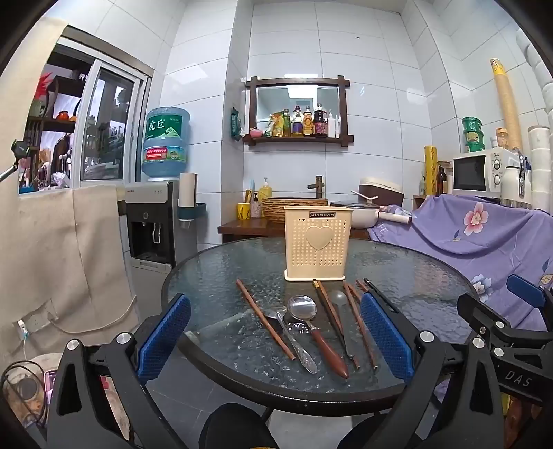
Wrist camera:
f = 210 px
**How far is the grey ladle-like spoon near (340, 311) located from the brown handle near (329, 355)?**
11.3 cm

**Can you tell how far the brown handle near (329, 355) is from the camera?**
21.3 cm

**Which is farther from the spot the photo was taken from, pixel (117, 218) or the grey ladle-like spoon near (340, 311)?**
Pixel (117, 218)

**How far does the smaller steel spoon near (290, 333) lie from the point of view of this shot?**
26.6 cm

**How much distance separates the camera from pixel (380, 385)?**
16.1 cm

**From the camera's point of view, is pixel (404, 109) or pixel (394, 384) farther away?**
Pixel (404, 109)

